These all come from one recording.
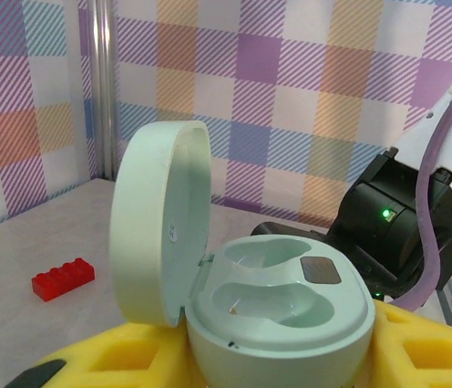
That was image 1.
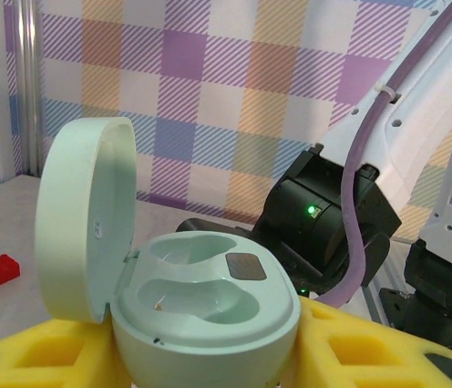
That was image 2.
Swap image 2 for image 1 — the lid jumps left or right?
right
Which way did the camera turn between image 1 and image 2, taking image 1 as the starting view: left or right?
right
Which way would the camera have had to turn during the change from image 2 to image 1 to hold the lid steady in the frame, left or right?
right
